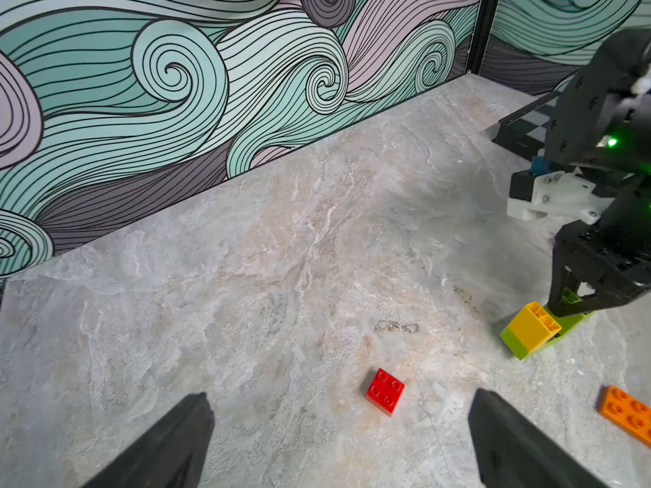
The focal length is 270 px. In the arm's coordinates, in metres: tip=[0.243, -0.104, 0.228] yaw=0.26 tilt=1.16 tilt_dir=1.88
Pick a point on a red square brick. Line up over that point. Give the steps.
Red square brick: at (385, 390)
Going straight down, the gripper lands at: (361, 459)
Gap right in the image ≈ 0.029 m
Gap up in the image ≈ 0.054 m
Image right, in the arm's axes = (cos(yaw), sin(yaw)) = (cos(0.26), sin(0.26)) = (0.966, 0.257)
Image up, in the arm's axes = (-sin(yaw), cos(yaw)) = (-0.257, 0.966)
Move = gap right × image right + gap up × image up = 0.029 × (0.966, 0.257) + 0.054 × (-0.257, 0.966) = (0.014, 0.060) m
New position = tip + move = (0.243, -0.104) + (0.014, 0.060) = (0.257, -0.044) m
Length of the move = √(0.014² + 0.060²) = 0.062 m
Lined up to begin with (within 0.02 m)? 0.062 ≥ 0.02, so no
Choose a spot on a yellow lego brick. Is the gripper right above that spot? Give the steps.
Yellow lego brick: at (531, 327)
Going straight down, the gripper lands at: (361, 459)
Gap right in the image ≈ 0.184 m
Gap up in the image ≈ 0.099 m
Image right, in the arm's axes = (cos(yaw), sin(yaw)) = (cos(0.26), sin(0.26)) = (0.966, 0.257)
Image up, in the arm's axes = (-sin(yaw), cos(yaw)) = (-0.257, 0.966)
Move = gap right × image right + gap up × image up = 0.184 × (0.966, 0.257) + 0.099 × (-0.257, 0.966) = (0.152, 0.143) m
New position = tip + move = (0.243, -0.104) + (0.152, 0.143) = (0.395, 0.039) m
Length of the move = √(0.152² + 0.143²) = 0.209 m
Lined up (within 0.02 m)? 0.209 ≥ 0.02, so no
